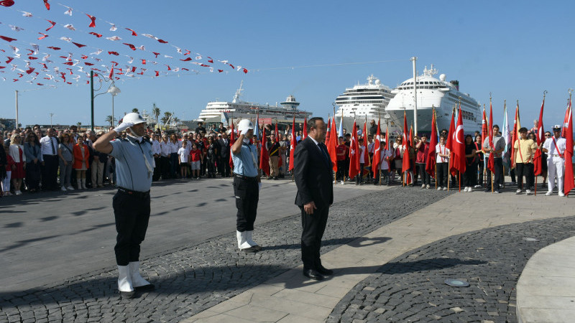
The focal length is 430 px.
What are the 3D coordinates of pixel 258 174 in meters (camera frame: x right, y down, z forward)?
(-0.45, 0.19, 6.57)

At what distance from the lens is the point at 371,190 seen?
14.1 metres

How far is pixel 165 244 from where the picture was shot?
668 centimetres

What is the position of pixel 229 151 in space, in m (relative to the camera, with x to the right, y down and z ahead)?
(-2.42, -0.44, 17.92)

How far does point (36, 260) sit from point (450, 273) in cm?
535

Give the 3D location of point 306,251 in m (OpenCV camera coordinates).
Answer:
(0.22, 1.06, 5.02)

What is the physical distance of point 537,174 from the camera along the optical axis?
1251 cm

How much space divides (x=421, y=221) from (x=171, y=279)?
5.39m

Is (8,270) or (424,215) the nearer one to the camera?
(8,270)

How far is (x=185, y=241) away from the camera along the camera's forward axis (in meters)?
6.88

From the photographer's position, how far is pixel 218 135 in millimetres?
19031

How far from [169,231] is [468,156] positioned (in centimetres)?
998

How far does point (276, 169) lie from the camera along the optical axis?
1772 centimetres

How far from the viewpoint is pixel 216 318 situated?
12.8ft

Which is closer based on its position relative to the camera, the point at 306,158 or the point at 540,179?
the point at 306,158

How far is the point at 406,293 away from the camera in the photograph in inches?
176

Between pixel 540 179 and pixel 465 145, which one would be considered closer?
pixel 465 145

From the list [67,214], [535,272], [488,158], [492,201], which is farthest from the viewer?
[488,158]

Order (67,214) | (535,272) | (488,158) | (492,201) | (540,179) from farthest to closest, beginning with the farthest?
(540,179) > (488,158) > (492,201) > (67,214) > (535,272)

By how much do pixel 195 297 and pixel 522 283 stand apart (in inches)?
134

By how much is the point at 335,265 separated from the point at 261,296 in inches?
55.4

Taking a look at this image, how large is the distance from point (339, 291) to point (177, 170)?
14.4m

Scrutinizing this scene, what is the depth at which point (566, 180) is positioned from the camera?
38.3 feet
